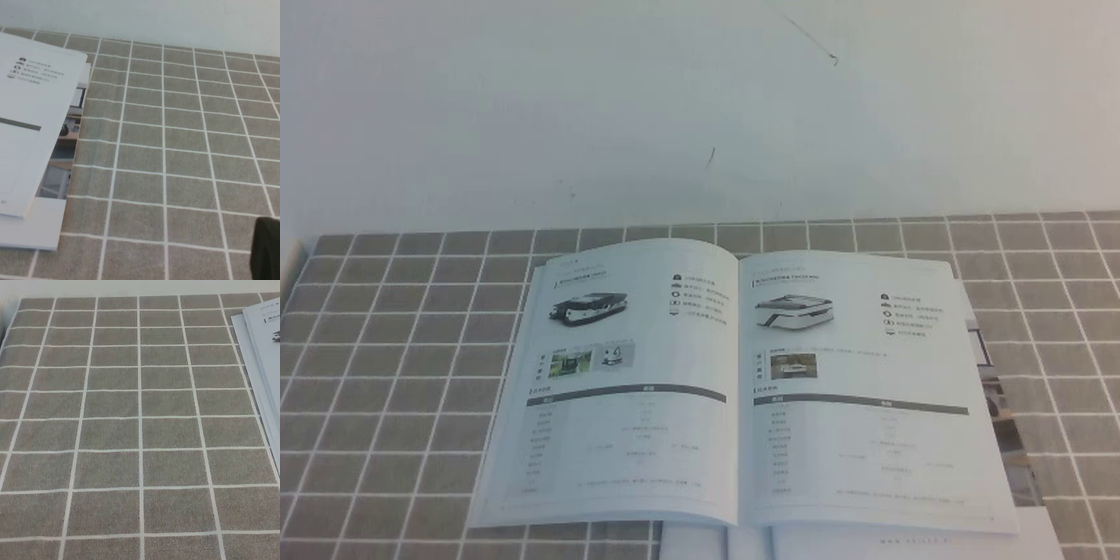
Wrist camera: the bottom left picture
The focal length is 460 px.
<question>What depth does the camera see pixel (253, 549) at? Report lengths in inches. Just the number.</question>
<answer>11.7</answer>
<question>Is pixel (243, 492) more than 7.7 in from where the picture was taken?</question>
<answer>Yes.</answer>
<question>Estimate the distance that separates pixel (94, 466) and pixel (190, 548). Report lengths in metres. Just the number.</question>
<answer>0.102</answer>
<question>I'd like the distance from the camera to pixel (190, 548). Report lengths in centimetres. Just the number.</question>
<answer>29.9</answer>
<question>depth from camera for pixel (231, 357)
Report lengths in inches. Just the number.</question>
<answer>18.6</answer>
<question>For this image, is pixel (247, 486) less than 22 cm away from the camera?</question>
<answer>No.</answer>
